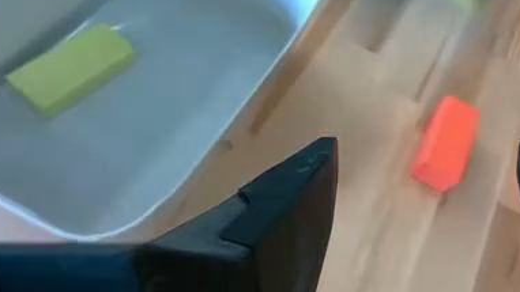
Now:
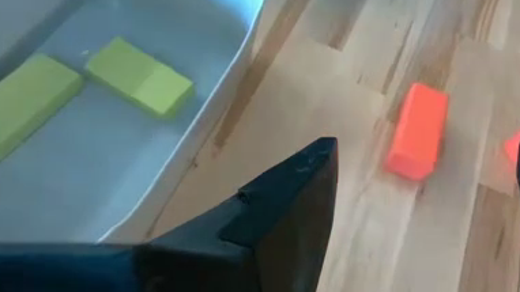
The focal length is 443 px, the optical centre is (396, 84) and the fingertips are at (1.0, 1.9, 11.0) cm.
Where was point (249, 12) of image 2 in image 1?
[303, 8]
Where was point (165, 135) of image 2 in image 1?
[207, 116]
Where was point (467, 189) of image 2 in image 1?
[487, 204]
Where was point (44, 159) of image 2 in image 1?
[93, 123]
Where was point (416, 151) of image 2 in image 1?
[443, 162]
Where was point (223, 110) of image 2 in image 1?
[262, 99]
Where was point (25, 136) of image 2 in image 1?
[78, 98]
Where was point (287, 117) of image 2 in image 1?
[320, 113]
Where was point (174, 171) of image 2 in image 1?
[213, 152]
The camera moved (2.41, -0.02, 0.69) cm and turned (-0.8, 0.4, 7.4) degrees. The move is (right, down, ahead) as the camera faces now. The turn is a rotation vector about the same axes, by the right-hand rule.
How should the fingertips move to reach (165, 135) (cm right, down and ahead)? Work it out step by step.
In image 1: (207, 116)
Lens distortion: small
Corrected for the turn = (207, 116) rotated by (0.8, -0.4, -7.4) degrees = (209, 134)
Disparity in x = 209 - 165 = 44 px
Pixels from centre = 209 - 396 = -187 px
Depth = (focal length * move right - pixels from centre * move ahead) / disparity = (443 * 2.41 - (-187) * 0.69) / 44 = (1067.63 - (-129.03)) / 44 = 1196.66 / 44 = 27.2 cm
Right of the camera ~ -14.3 cm
Down from the camera ~ 3.2 cm
Offset = (right, down, depth) - fingertips = (-14.3, 3.2, 27.2) - (1.0, 1.9, 11.0) = (-15.3, 1.3, 16.2) cm
Would closing now pinch that exact spot? no
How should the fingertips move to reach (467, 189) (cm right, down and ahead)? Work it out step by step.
In image 1: (487, 204)
Lens distortion: small
Corrected for the turn = (487, 204) rotated by (0.8, -0.4, -7.4) degrees = (498, 185)
Disparity in x = 498 - 467 = 31 px
Pixels from centre = 498 - 396 = 102 px
Depth = (focal length * move right - pixels from centre * move ahead) / disparity = (443 * 2.41 - 102 * 0.69) / 31 = (1067.63 - 70.38) / 31 = 997.25 / 31 = 32.2 cm
Right of the camera = (x - centre x) * depth / focal length = (467 - 396) * 32.2 / 443 = 5.2 cm
Down from the camera = (y - centre y) * depth / focal length = (189 - 84) * 32.2 / 443 = 7.6 cm
Offset = (right, down, depth) - fingertips = (5.2, 7.6, 32.2) - (1.0, 1.9, 11.0) = (4.2, 5.7, 21.2) cm
Would closing now pinch that exact spot? no
